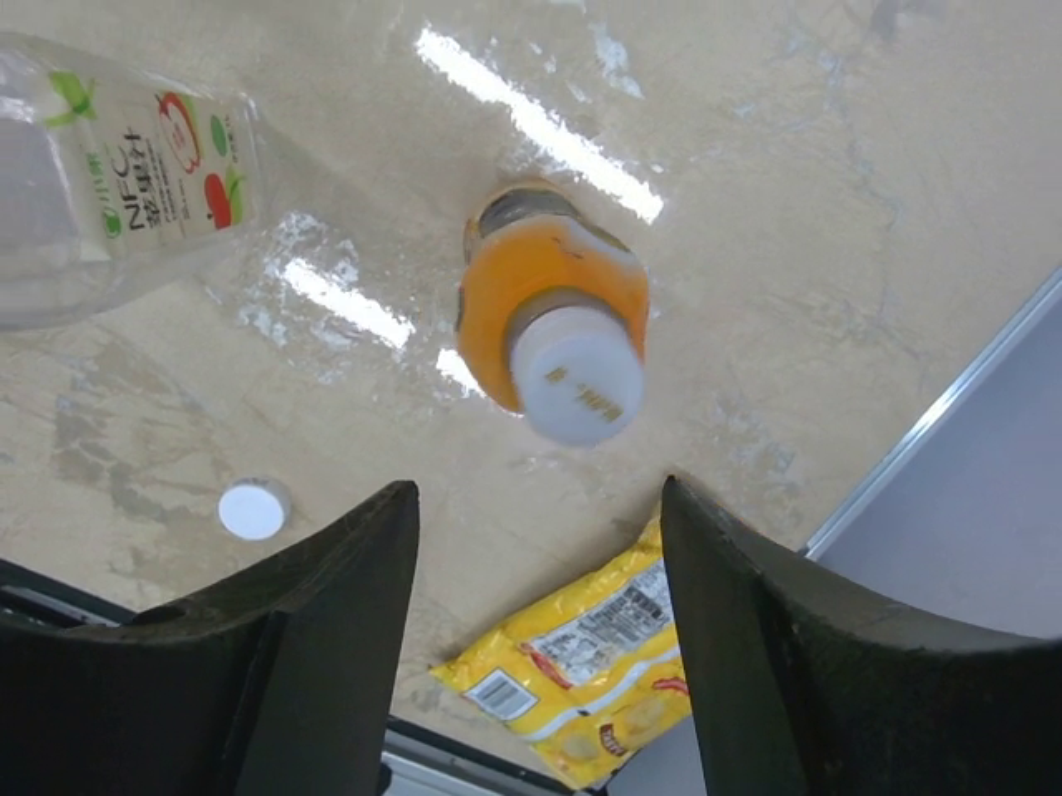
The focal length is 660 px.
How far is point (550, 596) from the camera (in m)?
0.433
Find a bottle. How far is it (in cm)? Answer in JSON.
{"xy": [555, 294], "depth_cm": 17.8}
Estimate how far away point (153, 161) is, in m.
0.220
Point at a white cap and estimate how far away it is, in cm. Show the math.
Pixel: (573, 364)
Opposite edges: (546, 313), (607, 436)
Apparent size = √((607 − 546)² + (436 − 313)²) = 137 px
True size ≈ 3.6 cm
Distance from the camera = focal length × true size ÷ apparent size = 660 × 3.6 ÷ 137 = 17.3 cm
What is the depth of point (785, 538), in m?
0.452
